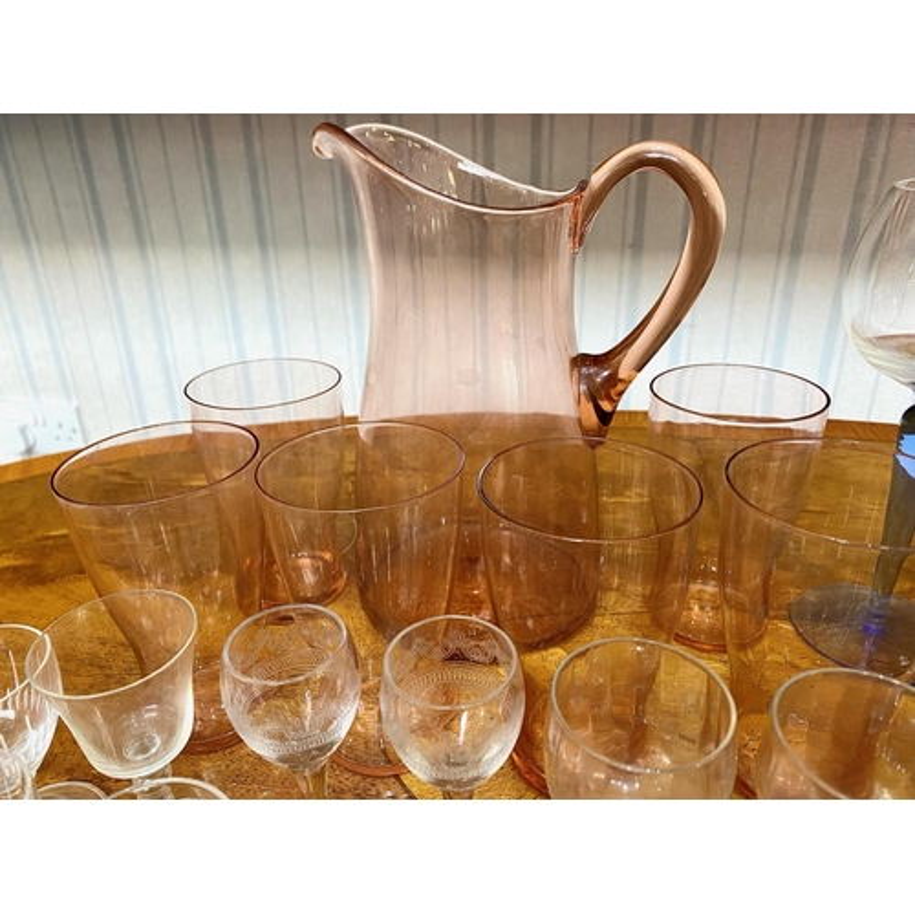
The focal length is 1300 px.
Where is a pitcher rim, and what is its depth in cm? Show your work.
Pixel: (438, 194)
Opposite edges: (313, 132), (573, 202)
Apparent span = √((573 - 313)² + (202 - 132)²) = 269 px
True span ≈ 11.3 cm
Distance from the camera = focal length · true span / apparent span = 1300 · 11.3 / 269 = 54.6 cm
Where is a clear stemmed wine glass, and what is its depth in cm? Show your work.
Pixel: (121, 679)
Opposite edges: (108, 595), (138, 782)
Apparent span = √((138 - 108)² + (782 - 595)²) = 189 px
True span ≈ 7.3 cm
Distance from the camera = focal length · true span / apparent span = 1300 · 7.3 / 189 = 50.2 cm
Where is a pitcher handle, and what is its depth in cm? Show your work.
Pixel: (678, 291)
Opposite edges: (601, 434), (681, 149)
Apparent span = √((681 - 601)² + (434 - 149)²) = 296 px
True span ≈ 12.8 cm
Distance from the camera = focal length · true span / apparent span = 1300 · 12.8 / 296 = 56.2 cm
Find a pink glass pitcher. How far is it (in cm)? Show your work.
Pixel: (500, 299)
Opposite edges: (482, 167), (489, 613)
Apparent span = √((489 - 482)² + (613 - 167)²) = 446 px
True span ≈ 19.3 cm
Distance from the camera = focal length · true span / apparent span = 1300 · 19.3 / 446 = 56.3 cm
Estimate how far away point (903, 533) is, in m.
0.543
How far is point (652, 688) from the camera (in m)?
0.492
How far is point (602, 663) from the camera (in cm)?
48.9
